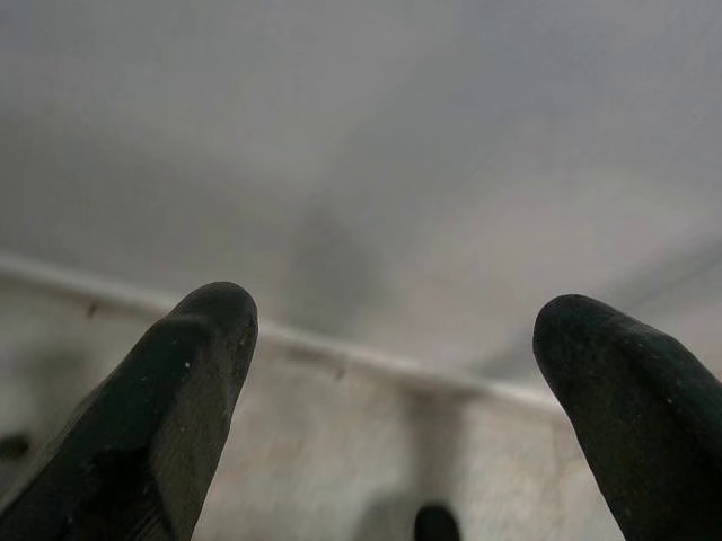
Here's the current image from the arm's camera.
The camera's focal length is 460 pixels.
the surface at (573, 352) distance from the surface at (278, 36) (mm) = 253
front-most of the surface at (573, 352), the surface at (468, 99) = surface at (573, 352)
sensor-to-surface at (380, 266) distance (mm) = 469
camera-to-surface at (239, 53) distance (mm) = 283
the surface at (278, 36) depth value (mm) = 268
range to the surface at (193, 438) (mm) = 68
